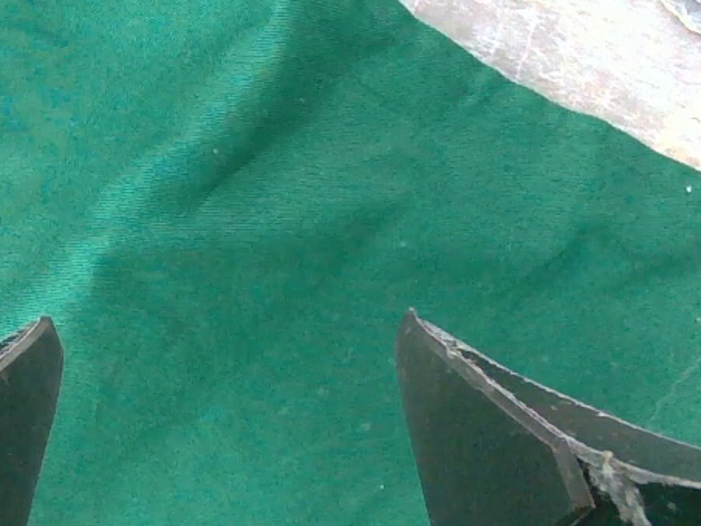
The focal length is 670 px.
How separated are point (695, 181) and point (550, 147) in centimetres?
4.5

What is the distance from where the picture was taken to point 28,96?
0.214m

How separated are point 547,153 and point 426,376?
11.1cm

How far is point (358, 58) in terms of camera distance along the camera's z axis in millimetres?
183

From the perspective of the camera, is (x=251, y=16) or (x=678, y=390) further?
(x=678, y=390)

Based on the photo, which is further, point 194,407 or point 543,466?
point 194,407

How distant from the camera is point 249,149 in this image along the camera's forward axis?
175 millimetres

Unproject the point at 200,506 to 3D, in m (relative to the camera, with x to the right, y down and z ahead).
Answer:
(-0.048, 0.077, 0.207)

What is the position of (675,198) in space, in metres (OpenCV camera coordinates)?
(0.097, -0.020, 0.223)

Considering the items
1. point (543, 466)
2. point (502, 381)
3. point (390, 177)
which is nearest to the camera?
point (543, 466)

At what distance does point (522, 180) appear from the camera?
0.215 meters

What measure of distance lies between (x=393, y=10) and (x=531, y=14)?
72 mm

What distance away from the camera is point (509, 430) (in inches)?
3.68

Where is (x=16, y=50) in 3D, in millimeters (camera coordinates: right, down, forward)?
(-117, -75, 218)

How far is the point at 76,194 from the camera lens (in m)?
0.210

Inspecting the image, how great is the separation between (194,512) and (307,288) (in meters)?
0.081

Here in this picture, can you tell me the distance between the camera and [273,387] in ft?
0.687

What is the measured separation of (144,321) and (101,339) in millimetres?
13

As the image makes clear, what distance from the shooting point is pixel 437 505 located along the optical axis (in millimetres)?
125

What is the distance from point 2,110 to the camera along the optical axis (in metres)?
0.214

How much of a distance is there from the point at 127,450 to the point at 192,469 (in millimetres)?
22

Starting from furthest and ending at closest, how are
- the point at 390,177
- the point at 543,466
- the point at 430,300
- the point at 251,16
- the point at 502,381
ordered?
the point at 430,300
the point at 390,177
the point at 251,16
the point at 502,381
the point at 543,466

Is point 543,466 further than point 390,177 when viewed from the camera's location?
No
